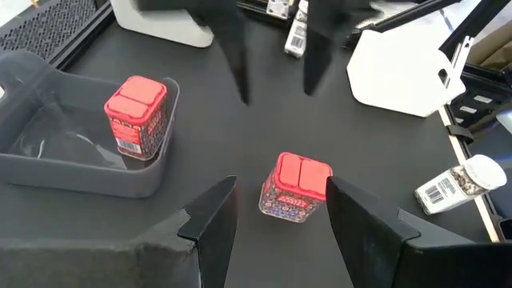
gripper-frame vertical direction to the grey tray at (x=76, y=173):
Down
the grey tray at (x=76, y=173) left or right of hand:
Left
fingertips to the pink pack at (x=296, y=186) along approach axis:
6.0 inches
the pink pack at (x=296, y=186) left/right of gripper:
Right
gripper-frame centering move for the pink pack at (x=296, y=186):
1.2 inches right, 3.2 inches down
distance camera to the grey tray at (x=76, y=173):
9.9 inches
